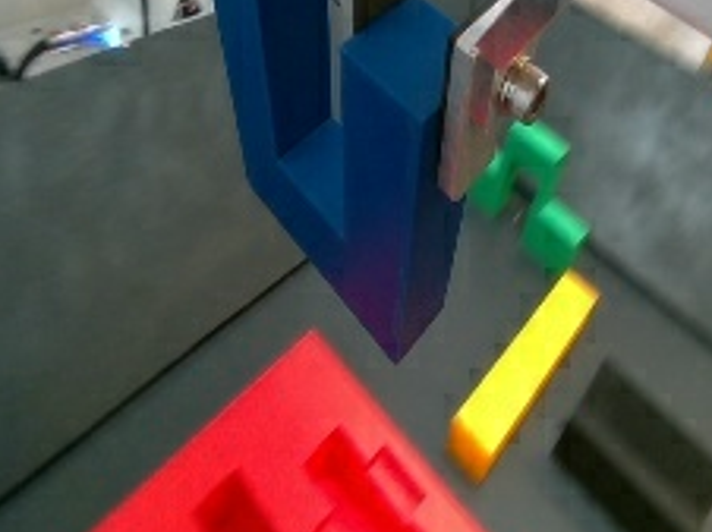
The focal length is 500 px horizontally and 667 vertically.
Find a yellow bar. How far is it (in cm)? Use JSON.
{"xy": [499, 407], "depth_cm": 41.8}
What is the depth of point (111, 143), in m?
0.41
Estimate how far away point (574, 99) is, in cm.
64.6
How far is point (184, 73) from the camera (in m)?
0.45
